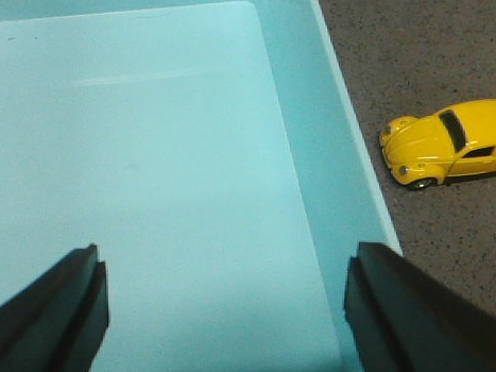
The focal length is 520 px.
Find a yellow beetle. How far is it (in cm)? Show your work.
Location: (484, 135)
Opposite edges: (456, 104), (466, 174)
Apparent span = sqrt((466 - 456)^2 + (174 - 104)^2) = 71 px
Physical span: about 4.5 cm
Depth = focal length * physical span / apparent span = 520 * 4.5 / 71 = 33.0 cm
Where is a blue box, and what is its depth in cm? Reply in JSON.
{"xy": [125, 89], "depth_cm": 37.8}
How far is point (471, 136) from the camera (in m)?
0.318
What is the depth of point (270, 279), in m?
0.309
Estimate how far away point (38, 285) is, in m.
0.094
